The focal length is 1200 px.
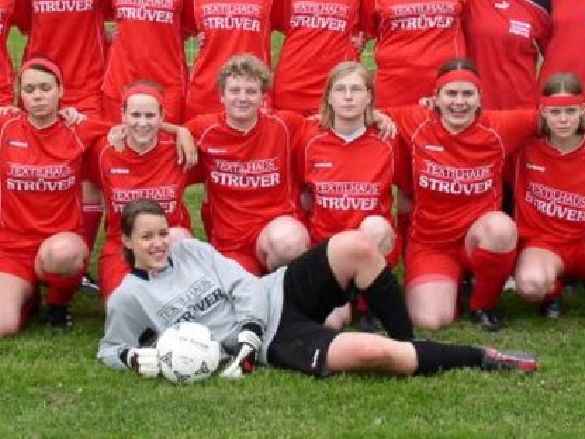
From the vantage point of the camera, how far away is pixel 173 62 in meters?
5.54

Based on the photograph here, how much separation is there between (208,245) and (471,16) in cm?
173

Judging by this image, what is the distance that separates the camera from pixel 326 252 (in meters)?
4.27

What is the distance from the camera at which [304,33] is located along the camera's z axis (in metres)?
5.40

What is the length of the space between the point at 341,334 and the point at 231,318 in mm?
418

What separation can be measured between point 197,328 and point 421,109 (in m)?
1.46

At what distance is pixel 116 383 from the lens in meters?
4.11

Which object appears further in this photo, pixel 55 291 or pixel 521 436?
pixel 55 291

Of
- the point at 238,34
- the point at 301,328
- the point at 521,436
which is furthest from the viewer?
the point at 238,34

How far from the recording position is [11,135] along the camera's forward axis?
16.2ft

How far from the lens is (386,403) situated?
3.87 meters

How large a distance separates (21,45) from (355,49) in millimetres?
11418

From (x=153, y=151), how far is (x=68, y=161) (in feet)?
1.21

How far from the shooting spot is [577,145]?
4957 mm

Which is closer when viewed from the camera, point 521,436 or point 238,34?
point 521,436

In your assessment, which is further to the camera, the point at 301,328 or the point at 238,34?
the point at 238,34

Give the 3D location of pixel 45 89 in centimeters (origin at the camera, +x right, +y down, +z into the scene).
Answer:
(-100, -53, 485)

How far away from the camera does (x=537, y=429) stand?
3.64 meters

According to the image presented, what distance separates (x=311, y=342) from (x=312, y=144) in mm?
1045

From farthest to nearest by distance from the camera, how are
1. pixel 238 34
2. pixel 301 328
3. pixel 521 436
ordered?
pixel 238 34 → pixel 301 328 → pixel 521 436

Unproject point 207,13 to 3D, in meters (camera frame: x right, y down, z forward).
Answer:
(-0.38, -0.93, 5.37)

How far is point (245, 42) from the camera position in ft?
17.6

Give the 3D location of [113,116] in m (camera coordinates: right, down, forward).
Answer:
(-0.83, -0.48, 5.51)
